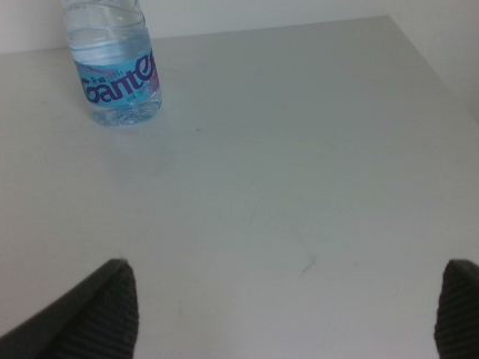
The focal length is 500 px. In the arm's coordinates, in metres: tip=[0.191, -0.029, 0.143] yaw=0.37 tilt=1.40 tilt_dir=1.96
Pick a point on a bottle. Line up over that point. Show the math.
Bottle: pixel (105, 23)
Spot straight below the gripper: below the picture
Error right in the picture ≈ -0.136 m
Error up in the picture ≈ 0.322 m
Picture right, in the arm's axes = (cos(yaw), sin(yaw)) = (cos(0.37), sin(0.37)) = (0.932, 0.362)
Picture up, in the arm's axes = (-sin(yaw), cos(yaw)) = (-0.362, 0.932)
Move = error right · picture right + error up · picture up = -0.136 · (0.932, 0.362) + 0.322 · (-0.362, 0.932) = (-0.243, 0.251) m
Goal = tip + move = (0.191, -0.029) + (-0.243, 0.251) = (-0.052, 0.222) m
Length of the move = √((-0.243)² + 0.251²) = 0.349 m
Lined up before the move (within 0.02 m)? 0.349 ≥ 0.02, so no
